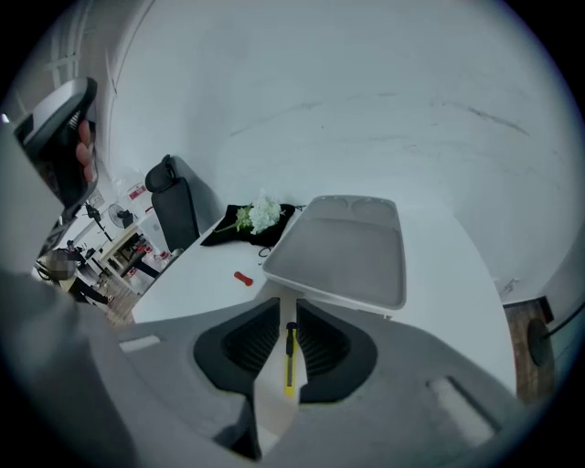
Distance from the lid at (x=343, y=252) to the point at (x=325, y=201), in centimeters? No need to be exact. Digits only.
16
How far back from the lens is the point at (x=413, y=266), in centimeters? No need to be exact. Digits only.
34
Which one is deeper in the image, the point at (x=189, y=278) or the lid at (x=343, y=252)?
point at (x=189, y=278)
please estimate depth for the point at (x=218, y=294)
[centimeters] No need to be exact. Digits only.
29
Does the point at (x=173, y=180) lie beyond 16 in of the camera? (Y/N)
Y.
